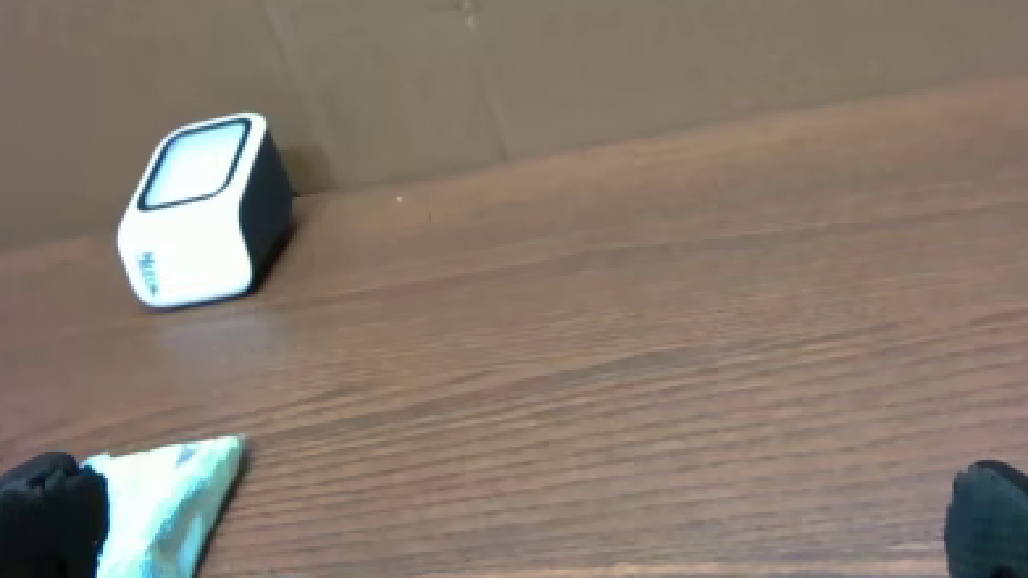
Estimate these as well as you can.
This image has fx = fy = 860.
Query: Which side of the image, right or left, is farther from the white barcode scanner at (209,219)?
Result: right
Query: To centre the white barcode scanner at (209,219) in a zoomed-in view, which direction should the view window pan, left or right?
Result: left
